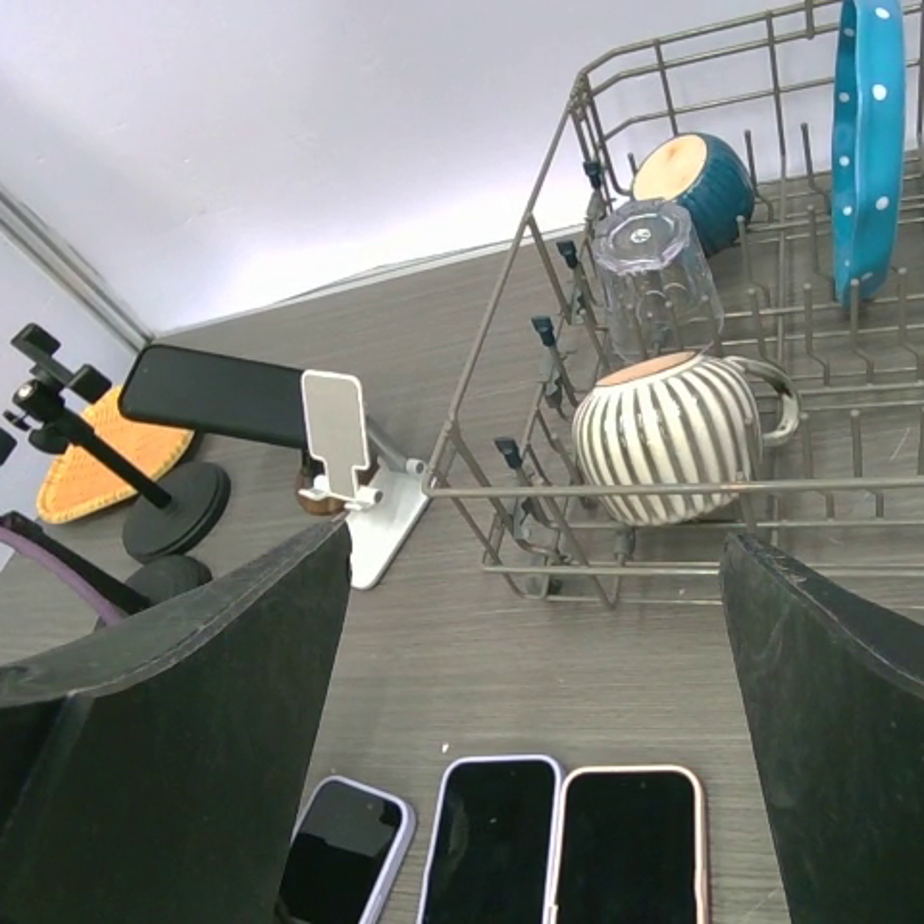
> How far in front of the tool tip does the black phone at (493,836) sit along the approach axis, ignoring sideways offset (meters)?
approx. 0.021 meters
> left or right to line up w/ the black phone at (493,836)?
left
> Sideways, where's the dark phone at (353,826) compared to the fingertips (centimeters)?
left: 11.0 centimeters
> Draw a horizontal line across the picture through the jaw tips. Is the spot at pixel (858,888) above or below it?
below
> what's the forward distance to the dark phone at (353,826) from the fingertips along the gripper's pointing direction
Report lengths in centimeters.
approx. 3.4 centimeters
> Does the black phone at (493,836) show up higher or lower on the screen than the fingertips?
lower
